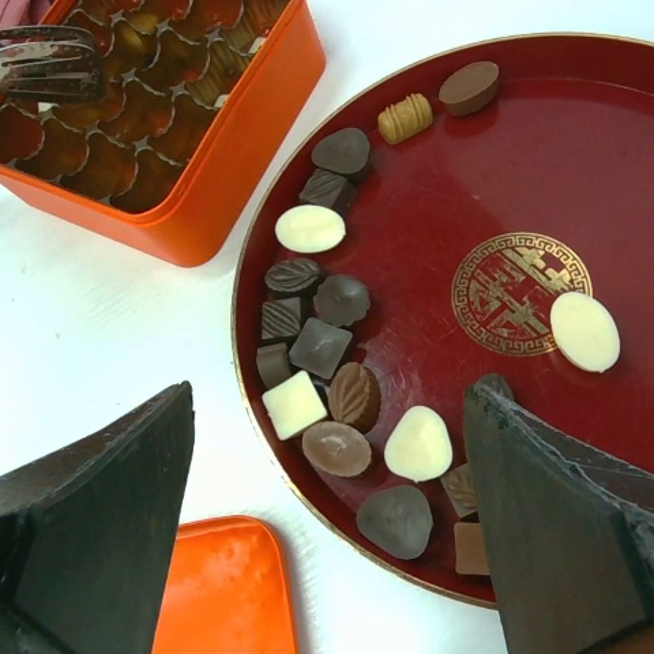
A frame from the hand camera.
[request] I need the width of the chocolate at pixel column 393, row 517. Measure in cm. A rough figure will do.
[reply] 3
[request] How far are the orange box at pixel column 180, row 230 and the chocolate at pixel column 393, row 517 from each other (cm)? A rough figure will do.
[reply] 19
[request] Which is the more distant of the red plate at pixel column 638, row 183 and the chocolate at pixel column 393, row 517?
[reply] red plate
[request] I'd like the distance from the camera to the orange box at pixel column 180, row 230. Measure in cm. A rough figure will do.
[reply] 34
